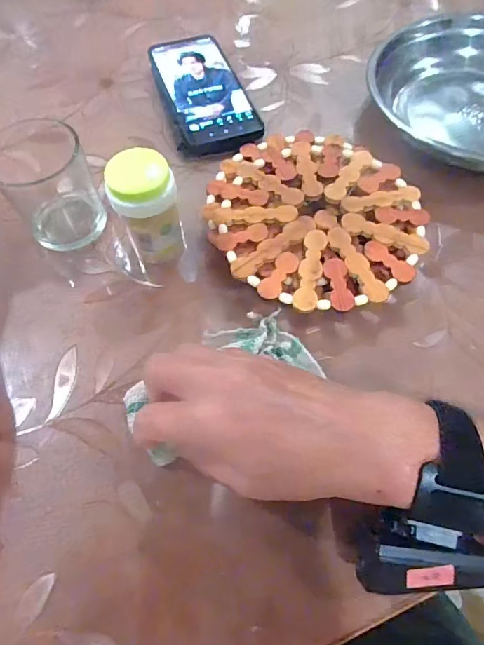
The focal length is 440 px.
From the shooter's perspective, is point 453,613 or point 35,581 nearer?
point 35,581

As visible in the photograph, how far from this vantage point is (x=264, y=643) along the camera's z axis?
0.790 feet

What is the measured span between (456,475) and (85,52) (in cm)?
56.2

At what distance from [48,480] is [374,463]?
0.21 metres

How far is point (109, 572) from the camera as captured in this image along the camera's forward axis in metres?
0.26

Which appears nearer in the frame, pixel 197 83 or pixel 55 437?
pixel 55 437

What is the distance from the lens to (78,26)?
53.1 cm

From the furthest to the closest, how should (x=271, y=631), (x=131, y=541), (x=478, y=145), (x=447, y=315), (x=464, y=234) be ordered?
(x=478, y=145), (x=464, y=234), (x=447, y=315), (x=131, y=541), (x=271, y=631)

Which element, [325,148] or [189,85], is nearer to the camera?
[325,148]

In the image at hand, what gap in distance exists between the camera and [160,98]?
1.490 ft

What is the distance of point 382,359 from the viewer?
0.32 metres

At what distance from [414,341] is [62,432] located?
0.850 feet

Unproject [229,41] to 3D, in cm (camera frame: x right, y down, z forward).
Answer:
(-1.5, -32.9, 50.9)

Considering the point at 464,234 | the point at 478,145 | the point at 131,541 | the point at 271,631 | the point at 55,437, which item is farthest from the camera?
the point at 478,145

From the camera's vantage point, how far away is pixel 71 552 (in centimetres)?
27.1

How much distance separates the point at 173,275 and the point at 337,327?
137 millimetres

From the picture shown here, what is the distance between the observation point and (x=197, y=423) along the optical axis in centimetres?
22.3

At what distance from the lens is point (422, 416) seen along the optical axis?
0.22m

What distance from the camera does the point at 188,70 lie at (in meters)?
0.46

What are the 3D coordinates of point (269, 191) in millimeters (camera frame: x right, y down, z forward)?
(22, -107, 354)

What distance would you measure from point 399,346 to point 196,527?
0.617 feet

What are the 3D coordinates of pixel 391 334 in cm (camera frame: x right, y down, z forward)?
(11.2, 0.9, 32.7)

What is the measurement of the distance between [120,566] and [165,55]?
478mm
